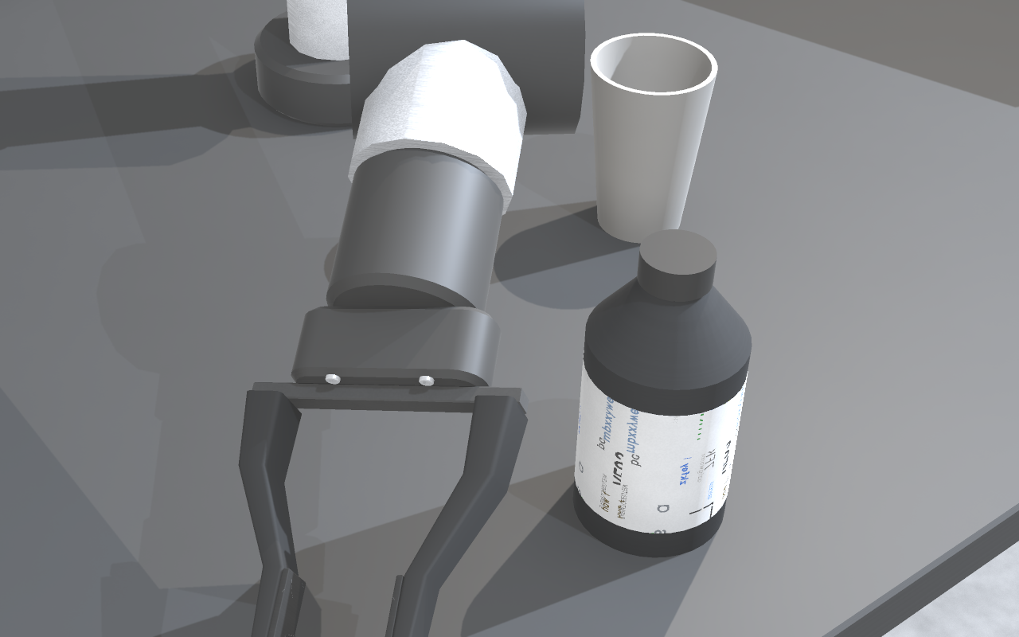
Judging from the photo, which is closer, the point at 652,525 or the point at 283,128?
the point at 652,525

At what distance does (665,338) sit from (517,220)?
26.7 centimetres

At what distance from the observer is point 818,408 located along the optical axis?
71.5 centimetres

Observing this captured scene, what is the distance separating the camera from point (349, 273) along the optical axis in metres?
0.506

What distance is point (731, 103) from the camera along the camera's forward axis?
37.00 inches

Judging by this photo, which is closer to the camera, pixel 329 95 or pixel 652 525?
pixel 652 525

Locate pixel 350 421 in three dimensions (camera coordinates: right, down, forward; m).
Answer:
(-0.074, 0.048, 0.700)

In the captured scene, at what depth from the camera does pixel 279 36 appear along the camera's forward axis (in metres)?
0.920

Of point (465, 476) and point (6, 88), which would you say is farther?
point (6, 88)

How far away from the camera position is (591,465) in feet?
2.051

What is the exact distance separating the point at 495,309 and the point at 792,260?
168mm

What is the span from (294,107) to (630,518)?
0.390 meters

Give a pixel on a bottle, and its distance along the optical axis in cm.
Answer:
(661, 403), 58.3 cm

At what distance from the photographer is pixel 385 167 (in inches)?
20.51

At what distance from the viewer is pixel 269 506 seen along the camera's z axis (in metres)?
0.491

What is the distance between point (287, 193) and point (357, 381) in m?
0.361

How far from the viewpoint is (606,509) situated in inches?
24.82

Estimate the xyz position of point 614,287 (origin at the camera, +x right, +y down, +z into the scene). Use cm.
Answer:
(5.6, -1.6, 78.6)
